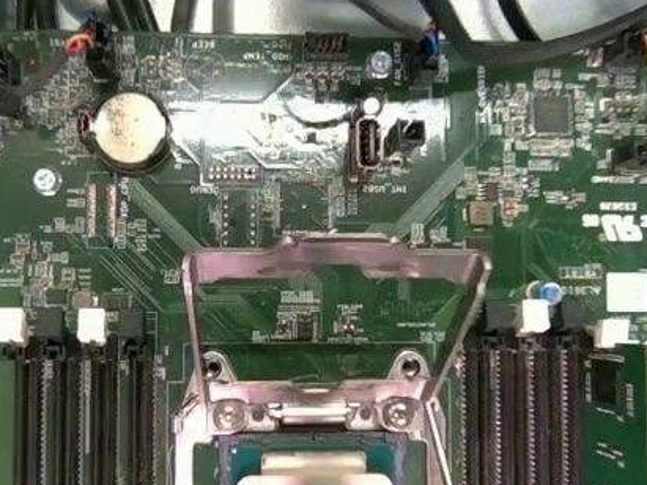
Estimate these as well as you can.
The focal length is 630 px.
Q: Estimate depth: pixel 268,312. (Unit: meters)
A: Pixel 268,312 sits about 0.176 meters away.
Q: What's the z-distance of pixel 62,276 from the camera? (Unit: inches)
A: 6.7 inches from the camera.
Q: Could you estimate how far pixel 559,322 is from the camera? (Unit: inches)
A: Roughly 6.6 inches.
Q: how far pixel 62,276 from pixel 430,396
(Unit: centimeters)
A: It's about 10.9 centimeters.
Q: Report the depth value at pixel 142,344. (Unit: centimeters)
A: About 16.0 centimeters from the camera.
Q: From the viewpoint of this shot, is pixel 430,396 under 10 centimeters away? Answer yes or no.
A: no
